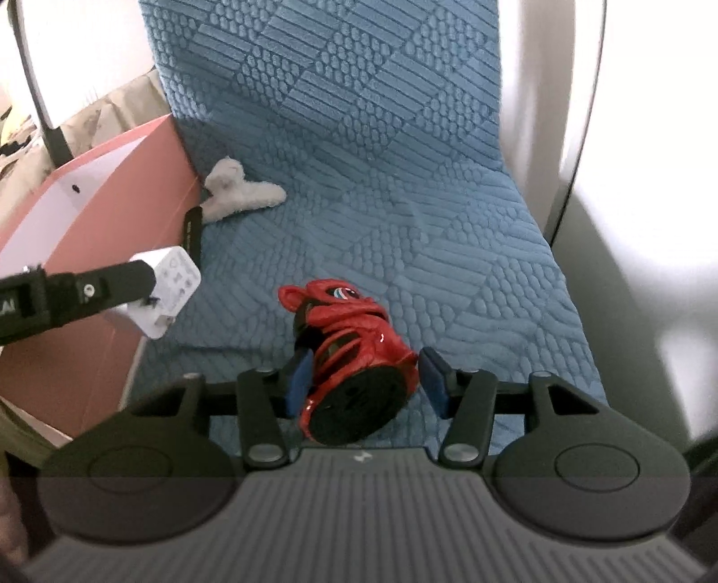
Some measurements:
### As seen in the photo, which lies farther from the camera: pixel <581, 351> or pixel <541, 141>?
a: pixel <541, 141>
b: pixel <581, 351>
a: pixel <541, 141>

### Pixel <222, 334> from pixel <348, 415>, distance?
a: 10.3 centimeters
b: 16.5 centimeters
b: 16.5 centimeters

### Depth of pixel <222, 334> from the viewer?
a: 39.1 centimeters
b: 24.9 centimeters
b: 24.9 centimeters

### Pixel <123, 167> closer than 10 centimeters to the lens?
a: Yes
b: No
b: No

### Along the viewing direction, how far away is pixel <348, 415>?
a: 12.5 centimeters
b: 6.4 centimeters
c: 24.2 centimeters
a: 12.5 centimeters

